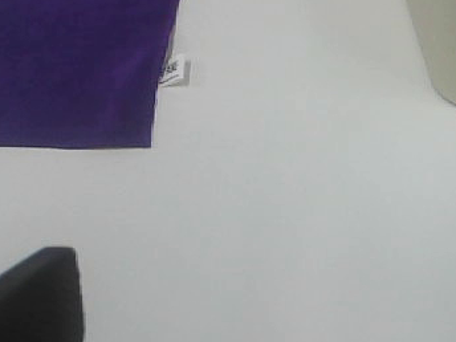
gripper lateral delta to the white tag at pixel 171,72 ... 10 centimeters left
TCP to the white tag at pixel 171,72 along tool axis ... 36 centimeters
